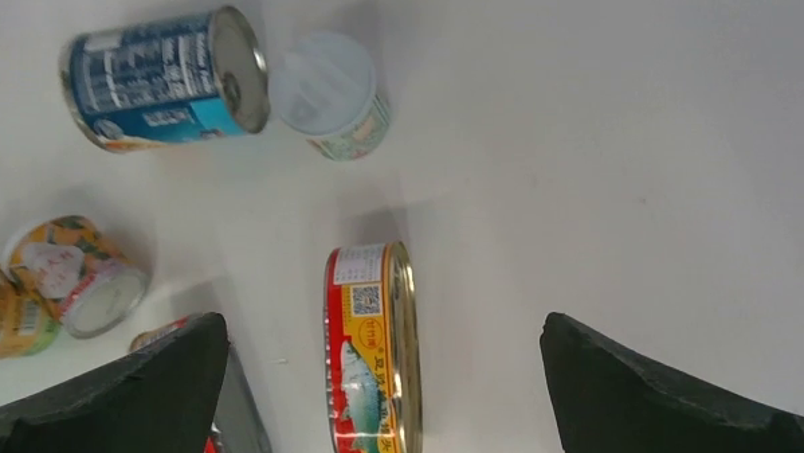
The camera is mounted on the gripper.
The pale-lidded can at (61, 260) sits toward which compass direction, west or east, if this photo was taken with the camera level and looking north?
west
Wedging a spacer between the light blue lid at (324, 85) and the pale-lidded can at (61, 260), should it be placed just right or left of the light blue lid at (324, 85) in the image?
left
